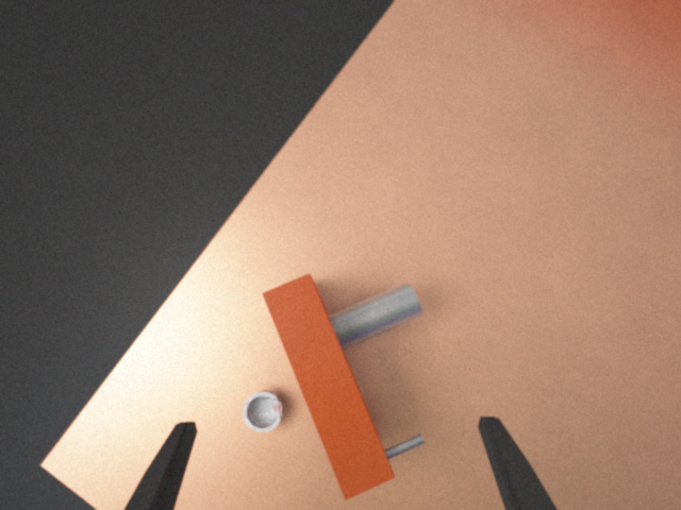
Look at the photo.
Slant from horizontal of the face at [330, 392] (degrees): 0
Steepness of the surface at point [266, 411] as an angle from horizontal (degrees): 0
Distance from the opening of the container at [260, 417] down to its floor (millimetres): 12
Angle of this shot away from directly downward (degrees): 7
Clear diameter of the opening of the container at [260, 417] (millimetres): 26
